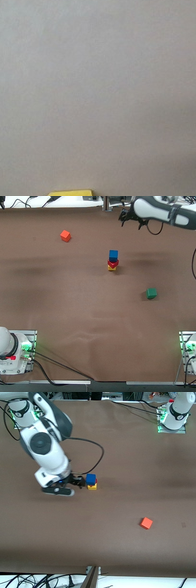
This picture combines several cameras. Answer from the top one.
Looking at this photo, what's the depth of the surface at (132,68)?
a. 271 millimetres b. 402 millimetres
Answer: b.
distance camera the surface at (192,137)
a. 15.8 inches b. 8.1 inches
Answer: a.
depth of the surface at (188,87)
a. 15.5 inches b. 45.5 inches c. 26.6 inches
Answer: a.
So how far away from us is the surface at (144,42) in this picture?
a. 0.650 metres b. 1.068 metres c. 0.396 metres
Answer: c.
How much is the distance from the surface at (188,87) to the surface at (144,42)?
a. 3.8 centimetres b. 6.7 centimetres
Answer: b.
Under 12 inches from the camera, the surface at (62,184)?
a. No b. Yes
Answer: a.
